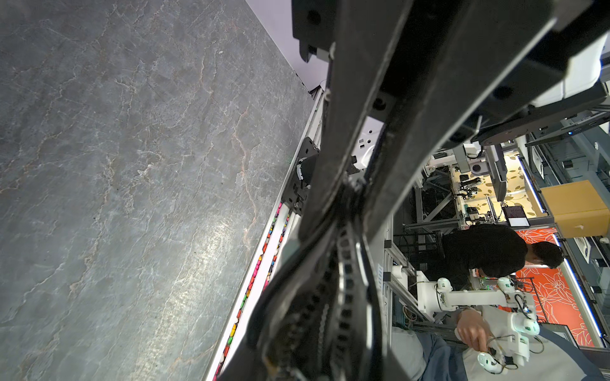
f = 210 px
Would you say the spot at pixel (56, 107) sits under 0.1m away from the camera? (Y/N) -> N
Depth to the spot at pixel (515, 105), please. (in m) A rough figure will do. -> Approximately 0.06m.
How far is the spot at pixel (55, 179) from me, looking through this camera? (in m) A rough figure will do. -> 0.21m.
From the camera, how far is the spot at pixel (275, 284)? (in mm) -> Close to 71mm.
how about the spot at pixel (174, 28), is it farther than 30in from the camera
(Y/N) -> N
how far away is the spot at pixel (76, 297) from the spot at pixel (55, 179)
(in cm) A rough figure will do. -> Just about 11cm.
